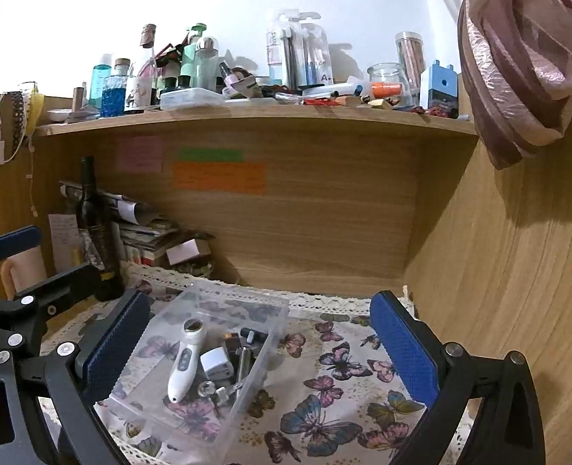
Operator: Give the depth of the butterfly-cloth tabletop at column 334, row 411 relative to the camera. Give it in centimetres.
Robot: 27.3 centimeters
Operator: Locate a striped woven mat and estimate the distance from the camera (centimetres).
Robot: No striped woven mat in view, so I can't say.
